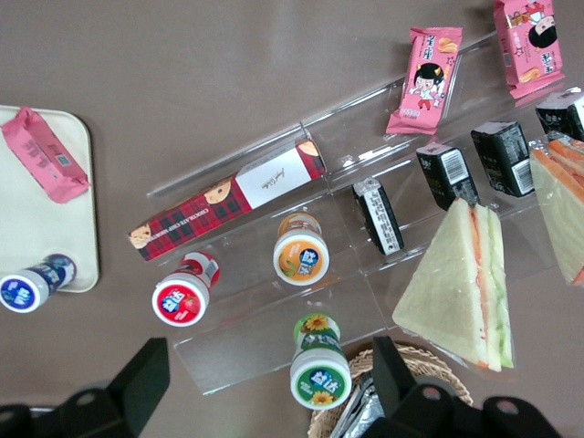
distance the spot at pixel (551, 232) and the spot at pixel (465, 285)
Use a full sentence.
The Euclidean distance from the spot at pixel (551, 232) to the spot at pixel (465, 285) measures 12.5 cm.

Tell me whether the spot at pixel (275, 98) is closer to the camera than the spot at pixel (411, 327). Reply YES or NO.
NO

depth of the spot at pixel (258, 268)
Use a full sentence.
The camera sees the spot at pixel (258, 268) at a depth of 51.2 cm.

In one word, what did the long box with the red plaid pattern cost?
Unknown

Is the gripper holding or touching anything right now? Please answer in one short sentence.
The gripper's jaws are open and don't appear to be holding anything.

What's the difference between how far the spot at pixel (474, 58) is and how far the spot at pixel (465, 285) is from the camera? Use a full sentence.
The depth gap between the spot at pixel (465, 285) and the farther spot at pixel (474, 58) is 15.2 cm.

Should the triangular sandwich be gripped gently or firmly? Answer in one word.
Gently

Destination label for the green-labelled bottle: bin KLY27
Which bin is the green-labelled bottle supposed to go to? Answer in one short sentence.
It should go to bin KLY27.

